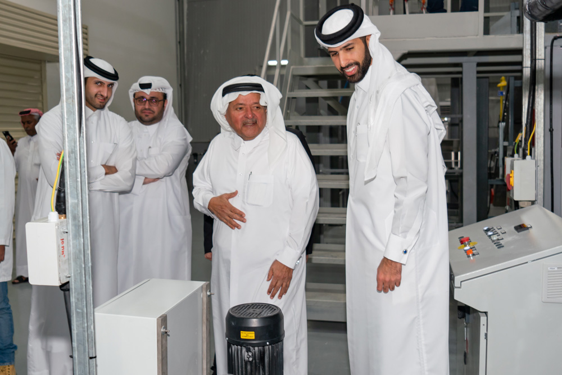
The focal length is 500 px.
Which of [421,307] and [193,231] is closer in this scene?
[421,307]

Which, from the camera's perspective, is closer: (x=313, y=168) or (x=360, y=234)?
(x=360, y=234)

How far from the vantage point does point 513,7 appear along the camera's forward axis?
4469 millimetres

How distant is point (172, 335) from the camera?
1474mm

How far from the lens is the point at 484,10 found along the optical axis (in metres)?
4.54

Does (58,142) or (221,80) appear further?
(221,80)

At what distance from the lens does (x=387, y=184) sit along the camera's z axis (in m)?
2.05

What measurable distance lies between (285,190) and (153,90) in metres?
1.60

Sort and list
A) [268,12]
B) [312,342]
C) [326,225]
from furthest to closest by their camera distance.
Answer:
[268,12]
[326,225]
[312,342]

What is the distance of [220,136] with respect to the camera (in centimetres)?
271

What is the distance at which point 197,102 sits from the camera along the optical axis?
39.6 feet

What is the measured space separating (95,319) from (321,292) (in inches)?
112

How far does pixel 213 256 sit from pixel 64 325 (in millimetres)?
968

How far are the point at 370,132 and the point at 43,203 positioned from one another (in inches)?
73.2

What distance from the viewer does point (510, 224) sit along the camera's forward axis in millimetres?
2605

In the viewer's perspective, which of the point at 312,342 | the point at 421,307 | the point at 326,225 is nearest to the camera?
the point at 421,307

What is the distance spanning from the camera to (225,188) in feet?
8.44

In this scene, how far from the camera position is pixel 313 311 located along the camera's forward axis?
12.7ft

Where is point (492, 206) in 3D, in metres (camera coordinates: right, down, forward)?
(4.63, 0.41, 11.02)

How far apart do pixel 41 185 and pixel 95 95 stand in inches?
24.1

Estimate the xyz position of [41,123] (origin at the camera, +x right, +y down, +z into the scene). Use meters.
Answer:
(-1.30, -0.35, 2.74)

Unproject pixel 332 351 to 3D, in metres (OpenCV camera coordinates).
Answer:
(0.36, 1.13, 3.49)

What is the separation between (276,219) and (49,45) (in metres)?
6.04
